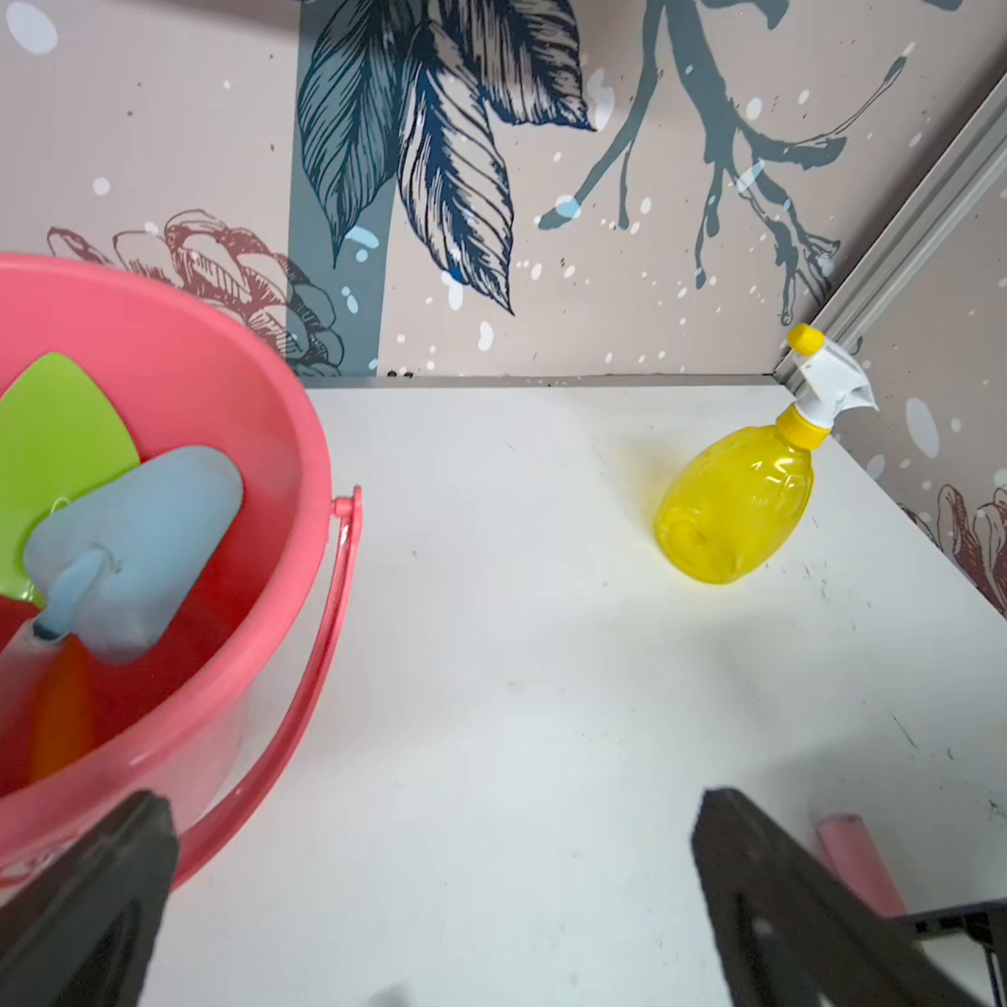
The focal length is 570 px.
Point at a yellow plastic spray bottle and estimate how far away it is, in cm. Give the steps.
Location: (735, 501)
Opposite edges: (683, 570), (850, 356)
Size in pixels = √((850 − 683)² + (570 − 356)²) = 271 px
Real size ≈ 18.2 cm
Depth = focal length × real size ÷ size in pixels = 570 × 18.2 ÷ 271 = 38.3 cm
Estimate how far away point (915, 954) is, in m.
0.06
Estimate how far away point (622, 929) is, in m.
0.29
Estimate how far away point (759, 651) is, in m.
0.43
